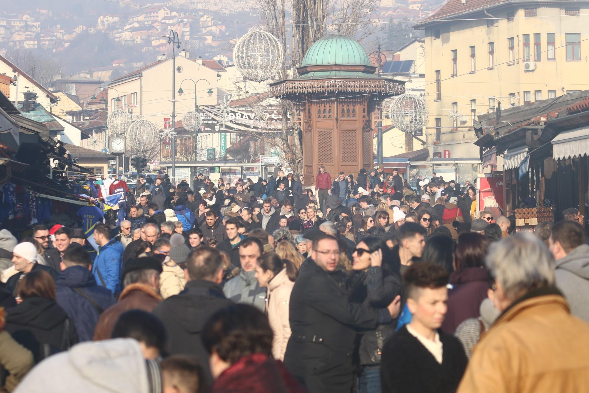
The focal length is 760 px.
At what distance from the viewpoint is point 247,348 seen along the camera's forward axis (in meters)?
3.44

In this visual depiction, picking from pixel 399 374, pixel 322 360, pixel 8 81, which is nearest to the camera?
pixel 399 374

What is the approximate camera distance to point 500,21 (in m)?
55.3

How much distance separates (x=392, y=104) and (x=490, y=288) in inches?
1283

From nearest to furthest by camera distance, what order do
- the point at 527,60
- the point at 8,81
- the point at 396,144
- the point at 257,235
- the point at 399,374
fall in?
the point at 399,374 → the point at 257,235 → the point at 8,81 → the point at 527,60 → the point at 396,144

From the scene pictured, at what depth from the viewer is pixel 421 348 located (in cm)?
414

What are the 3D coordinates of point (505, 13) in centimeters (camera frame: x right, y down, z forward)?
(1515, -1319, 5491)

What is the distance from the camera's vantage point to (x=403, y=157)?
57594 mm

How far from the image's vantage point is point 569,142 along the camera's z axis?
1337cm

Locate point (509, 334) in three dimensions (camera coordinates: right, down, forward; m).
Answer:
(0.90, 0.58, 3.20)

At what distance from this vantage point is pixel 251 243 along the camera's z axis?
7.76m

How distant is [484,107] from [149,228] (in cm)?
5013

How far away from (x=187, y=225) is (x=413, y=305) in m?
10.9

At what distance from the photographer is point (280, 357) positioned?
6637mm

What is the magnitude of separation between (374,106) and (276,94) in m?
4.38

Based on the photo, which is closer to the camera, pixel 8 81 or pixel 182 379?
pixel 182 379

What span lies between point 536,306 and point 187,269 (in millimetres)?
3217

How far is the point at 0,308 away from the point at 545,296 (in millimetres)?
3470

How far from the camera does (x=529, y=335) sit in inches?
125

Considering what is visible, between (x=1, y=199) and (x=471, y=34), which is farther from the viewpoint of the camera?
(x=471, y=34)

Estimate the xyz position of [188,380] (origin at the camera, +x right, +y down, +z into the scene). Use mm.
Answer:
(-480, 834, 3459)

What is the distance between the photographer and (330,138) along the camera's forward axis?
31469mm

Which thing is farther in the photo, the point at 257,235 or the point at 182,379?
the point at 257,235
